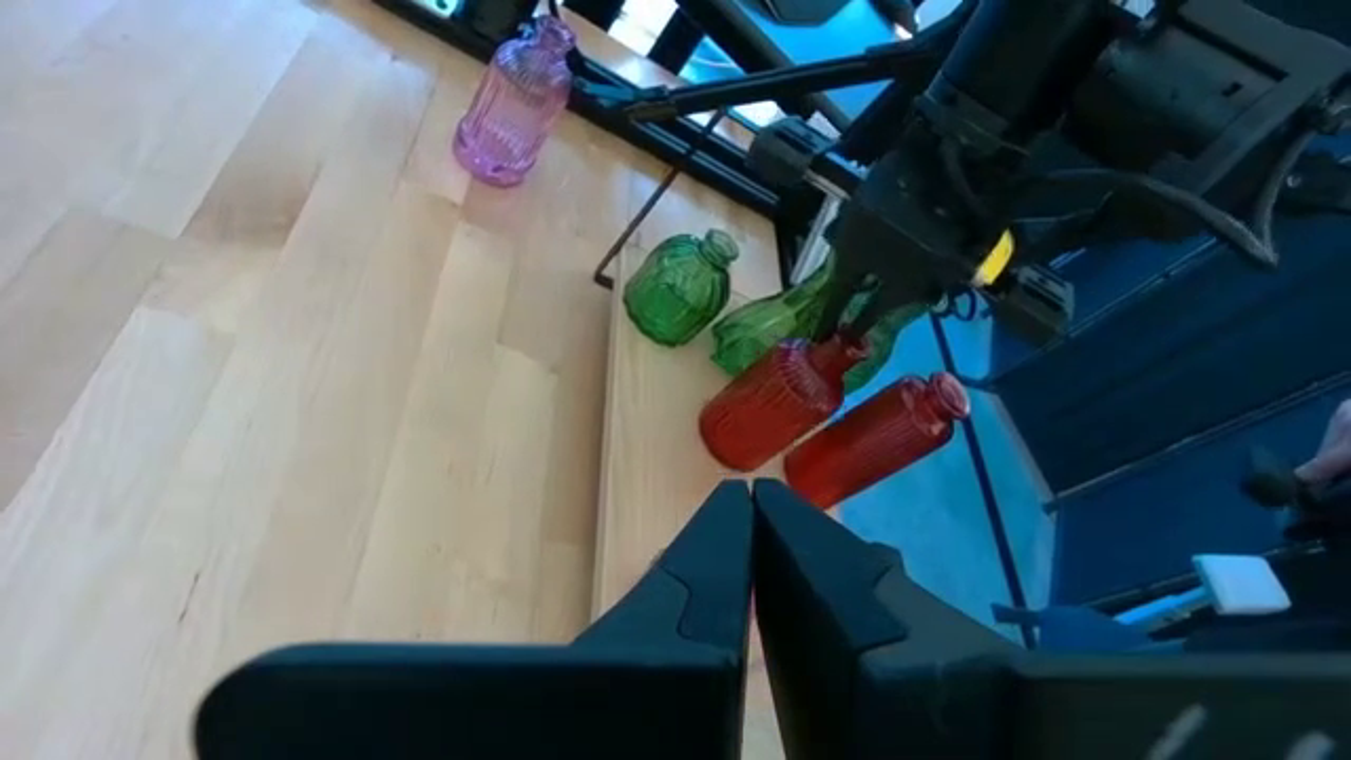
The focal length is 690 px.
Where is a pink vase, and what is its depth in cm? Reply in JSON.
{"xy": [518, 106], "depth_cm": 51.1}
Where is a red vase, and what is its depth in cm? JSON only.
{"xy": [893, 431], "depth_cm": 44.0}
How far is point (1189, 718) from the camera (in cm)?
3.5
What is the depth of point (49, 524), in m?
0.29
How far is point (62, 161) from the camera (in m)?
0.36
